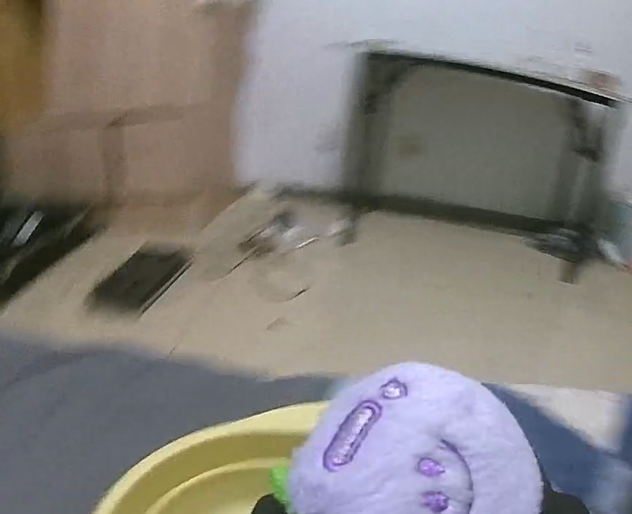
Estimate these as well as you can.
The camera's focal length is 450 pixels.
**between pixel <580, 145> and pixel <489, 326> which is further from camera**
pixel <580, 145>

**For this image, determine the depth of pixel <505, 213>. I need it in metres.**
1.82

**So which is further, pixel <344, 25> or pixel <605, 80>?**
pixel <344, 25>

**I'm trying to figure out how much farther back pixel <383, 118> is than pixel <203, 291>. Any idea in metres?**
0.48

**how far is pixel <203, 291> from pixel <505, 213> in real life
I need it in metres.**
1.28

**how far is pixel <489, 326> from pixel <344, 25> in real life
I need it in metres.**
1.27

